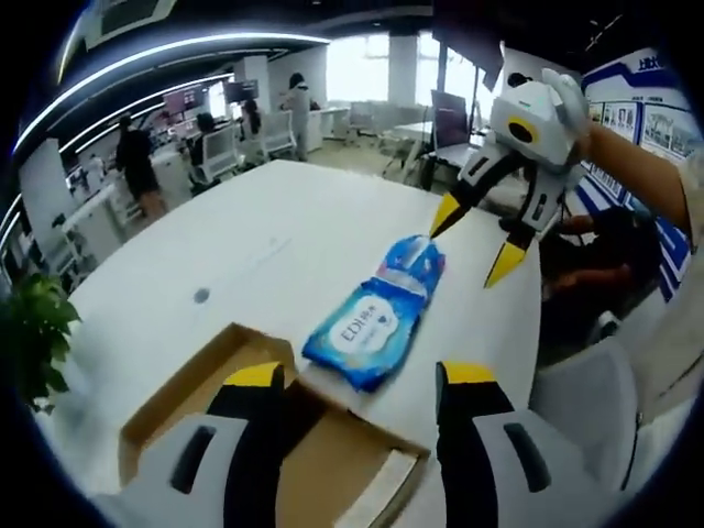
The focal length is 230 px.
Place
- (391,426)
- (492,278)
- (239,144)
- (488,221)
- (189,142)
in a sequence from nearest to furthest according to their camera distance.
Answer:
(492,278)
(391,426)
(488,221)
(189,142)
(239,144)

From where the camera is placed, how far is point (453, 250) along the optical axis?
0.51 m

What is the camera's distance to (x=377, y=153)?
3.63 m

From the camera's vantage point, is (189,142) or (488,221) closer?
(488,221)

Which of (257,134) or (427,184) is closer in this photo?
(427,184)

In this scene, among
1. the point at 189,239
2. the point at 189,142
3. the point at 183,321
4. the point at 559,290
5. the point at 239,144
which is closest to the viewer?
the point at 183,321

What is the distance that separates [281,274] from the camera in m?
0.44

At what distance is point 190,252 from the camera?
0.49 metres

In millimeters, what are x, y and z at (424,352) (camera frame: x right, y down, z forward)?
(95, 136, 321)

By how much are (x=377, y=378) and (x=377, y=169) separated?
3.11 m

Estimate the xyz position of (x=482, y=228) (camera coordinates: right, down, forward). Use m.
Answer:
(0.339, -0.094, 0.582)

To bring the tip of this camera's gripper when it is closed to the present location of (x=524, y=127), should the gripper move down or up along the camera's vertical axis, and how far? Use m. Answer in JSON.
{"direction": "up", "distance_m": 0.151}

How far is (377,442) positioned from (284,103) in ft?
12.05

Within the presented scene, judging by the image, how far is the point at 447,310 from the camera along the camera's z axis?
380 mm

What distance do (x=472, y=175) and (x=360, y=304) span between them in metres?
0.23

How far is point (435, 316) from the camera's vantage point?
372 mm

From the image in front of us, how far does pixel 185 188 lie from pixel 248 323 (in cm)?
283.6

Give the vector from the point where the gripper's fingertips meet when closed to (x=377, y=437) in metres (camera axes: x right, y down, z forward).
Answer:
(0.022, 0.150, 0.086)

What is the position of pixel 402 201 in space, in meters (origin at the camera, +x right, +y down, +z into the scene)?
(0.124, -0.181, 0.678)

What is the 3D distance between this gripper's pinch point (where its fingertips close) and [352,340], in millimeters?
181

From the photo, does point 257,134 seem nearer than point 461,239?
No

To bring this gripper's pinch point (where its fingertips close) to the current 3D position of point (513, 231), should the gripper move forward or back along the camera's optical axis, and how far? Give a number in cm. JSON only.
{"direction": "forward", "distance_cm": 5.1}

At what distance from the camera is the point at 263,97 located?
424.8 cm

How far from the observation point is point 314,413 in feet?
0.81

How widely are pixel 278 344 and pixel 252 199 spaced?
0.63 meters

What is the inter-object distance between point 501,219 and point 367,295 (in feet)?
1.69

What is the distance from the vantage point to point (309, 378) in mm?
289
